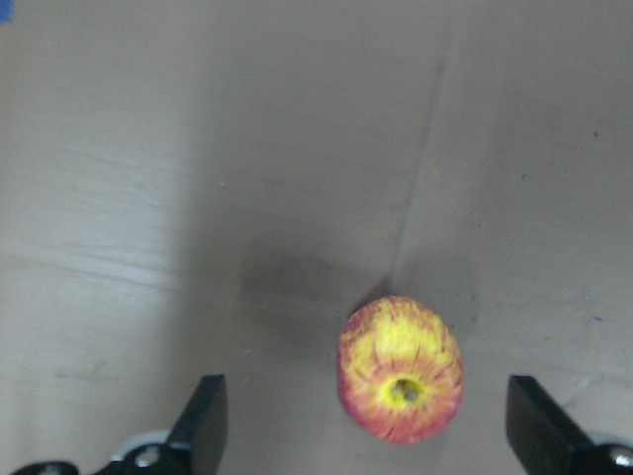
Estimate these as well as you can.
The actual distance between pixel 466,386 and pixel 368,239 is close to 110 mm.
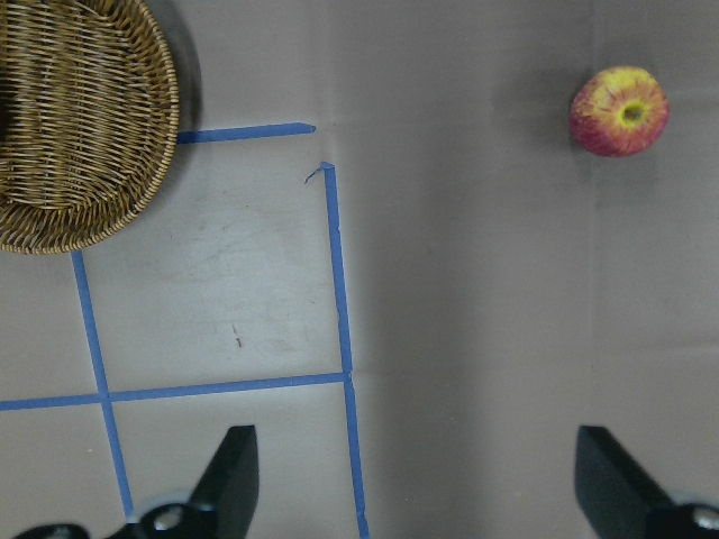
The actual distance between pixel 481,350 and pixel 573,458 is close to 153 mm.
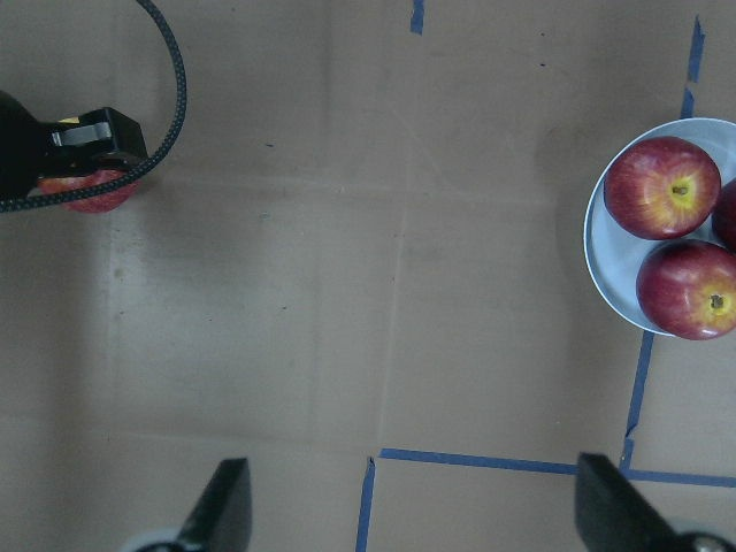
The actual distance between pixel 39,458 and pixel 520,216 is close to 494 mm.
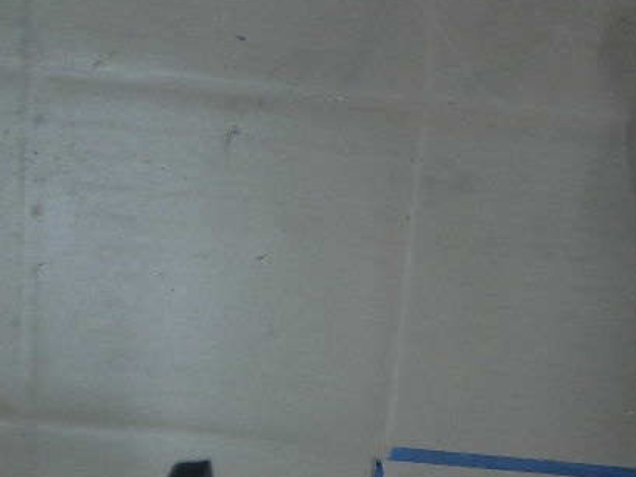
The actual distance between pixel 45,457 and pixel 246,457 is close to 138 mm.
